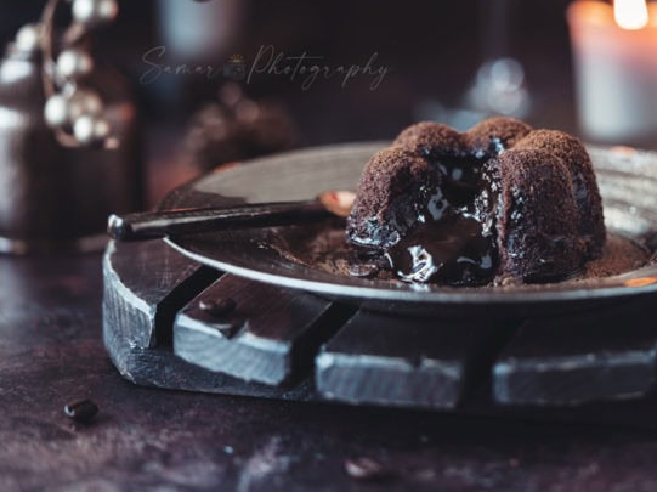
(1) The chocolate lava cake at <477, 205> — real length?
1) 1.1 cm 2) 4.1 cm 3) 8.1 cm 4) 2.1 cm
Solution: 3) 8.1 cm
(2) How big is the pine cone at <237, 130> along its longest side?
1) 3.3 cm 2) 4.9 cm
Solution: 2) 4.9 cm
